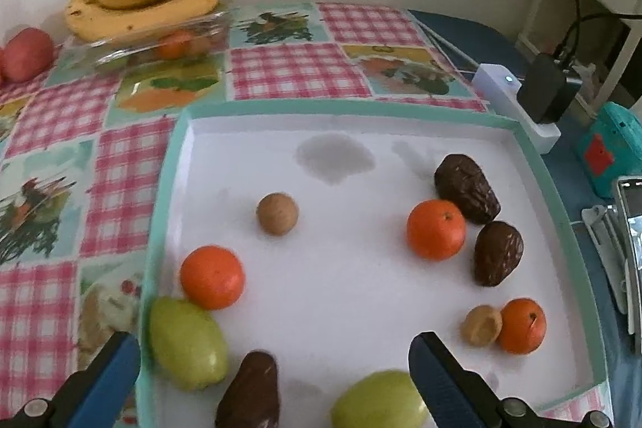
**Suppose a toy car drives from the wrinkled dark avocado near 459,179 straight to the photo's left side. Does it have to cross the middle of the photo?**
yes

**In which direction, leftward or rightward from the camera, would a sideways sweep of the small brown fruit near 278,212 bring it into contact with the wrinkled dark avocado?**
rightward

